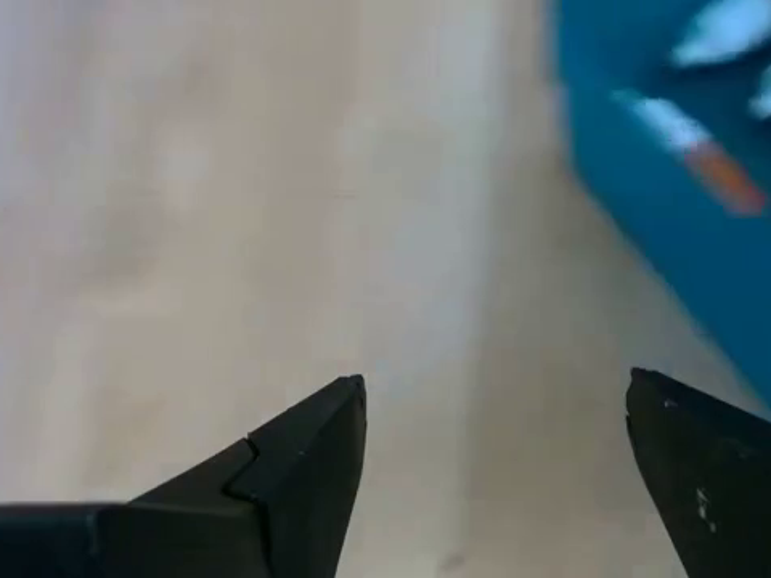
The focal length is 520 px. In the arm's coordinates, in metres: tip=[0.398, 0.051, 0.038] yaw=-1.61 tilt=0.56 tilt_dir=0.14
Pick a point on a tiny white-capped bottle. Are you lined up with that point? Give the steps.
Tiny white-capped bottle: pixel (734, 24)
Going straight down, the gripper lands at: (496, 388)
Error right in the picture ~ 0.068 m
Error up in the picture ~ 0.099 m
Picture right, in the arm's axes = (cos(yaw), sin(yaw)) = (cos(-1.61), sin(-1.61)) = (-0.039, -0.999)
Picture up, in the arm's axes = (-sin(yaw), cos(yaw)) = (0.999, -0.039)
Move = error right * picture right + error up * picture up = 0.068 * (-0.039, -0.999) + 0.099 * (0.999, -0.039) = (0.096, -0.072) m
New position = tip + move = (0.398, 0.051) + (0.096, -0.072) = (0.494, -0.021) m
Distance to move = sqrt(0.096**2 + (-0.072)**2) = 0.120 m
Lined up (within 0.02 m)? 0.120 >= 0.02, so no
